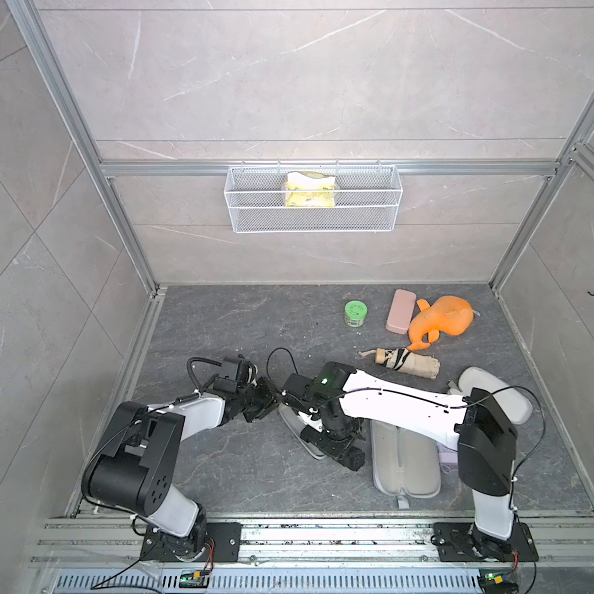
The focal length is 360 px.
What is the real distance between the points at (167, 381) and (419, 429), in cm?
73.4
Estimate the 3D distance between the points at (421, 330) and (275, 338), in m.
0.437
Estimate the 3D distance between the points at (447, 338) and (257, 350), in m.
0.575
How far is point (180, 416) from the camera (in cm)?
52.2
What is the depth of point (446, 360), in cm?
104.6
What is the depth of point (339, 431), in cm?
67.8
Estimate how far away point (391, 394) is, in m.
0.539
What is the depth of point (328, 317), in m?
1.147
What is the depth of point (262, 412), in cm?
85.0
